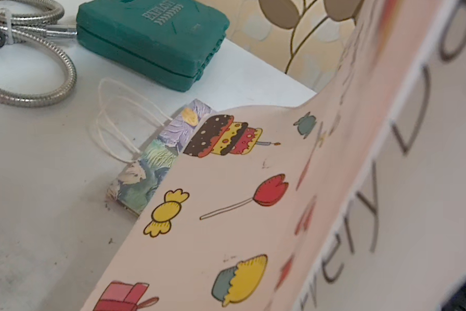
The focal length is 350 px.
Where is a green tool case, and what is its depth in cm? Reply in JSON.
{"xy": [150, 27], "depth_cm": 51.4}
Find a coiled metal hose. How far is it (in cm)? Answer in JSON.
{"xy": [28, 27], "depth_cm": 47.1}
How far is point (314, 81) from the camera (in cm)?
75.9
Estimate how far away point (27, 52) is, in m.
0.464
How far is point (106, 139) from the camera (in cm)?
39.7
